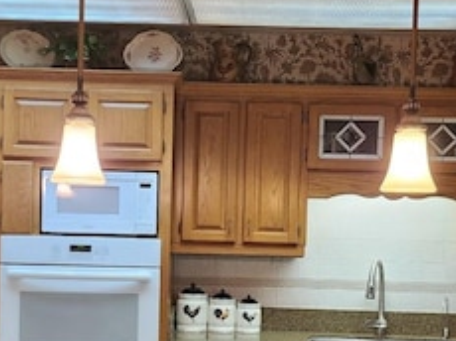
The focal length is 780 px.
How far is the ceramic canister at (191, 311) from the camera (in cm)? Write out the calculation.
Endpoints: (191, 283), (191, 333)
Real span ≈ 26.3 cm
Span in pixels = 333 − 283 = 50 px
Depth = focal length × real span ÷ span in pixels = 780 × 26.3 ÷ 50 = 410.3 cm
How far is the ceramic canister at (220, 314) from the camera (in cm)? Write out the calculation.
Endpoints: (223, 289), (221, 333)
Real span ≈ 23.6 cm
Span in pixels = √((223 − 221)² + (333 − 289)²) = 44 px
Depth = focal length × real span ÷ span in pixels = 780 × 23.6 ÷ 44 = 418.4 cm
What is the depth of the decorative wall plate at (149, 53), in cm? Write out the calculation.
Endpoints: (122, 52), (183, 52)
Real span ≈ 30.4 cm
Span in pixels = 183 − 122 = 61 px
Depth = focal length × real span ÷ span in pixels = 780 × 30.4 ÷ 61 = 388.7 cm
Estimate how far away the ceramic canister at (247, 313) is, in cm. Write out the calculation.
Endpoints: (250, 295), (248, 335)
Real span ≈ 21.2 cm
Span in pixels = √((250 − 248)² + (335 − 295)²) = 40 px
Depth = focal length × real span ÷ span in pixels = 780 × 21.2 ÷ 40 = 413.4 cm
